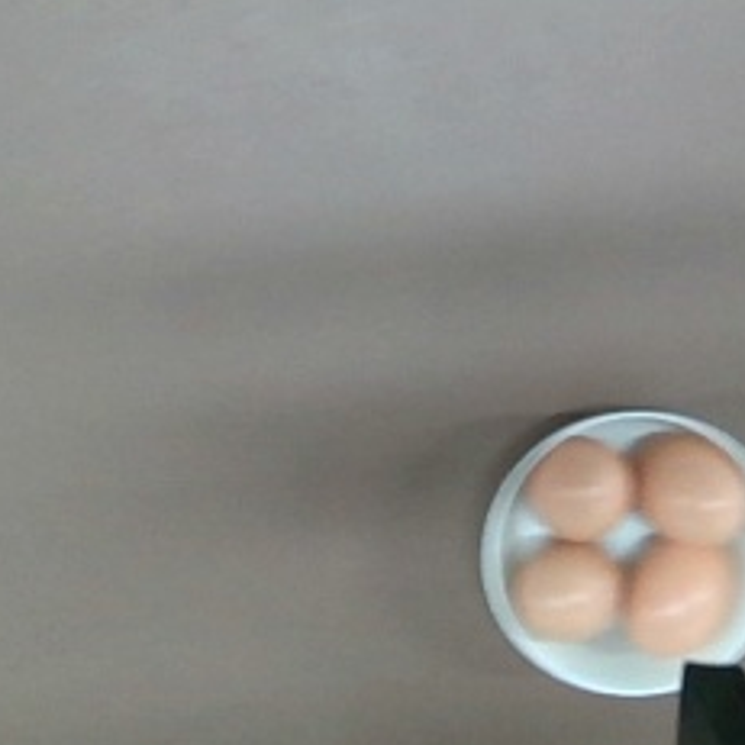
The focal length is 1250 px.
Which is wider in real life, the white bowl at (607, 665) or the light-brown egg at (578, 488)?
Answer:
white bowl
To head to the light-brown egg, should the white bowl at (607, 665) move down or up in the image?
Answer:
up
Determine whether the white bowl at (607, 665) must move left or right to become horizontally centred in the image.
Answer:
left
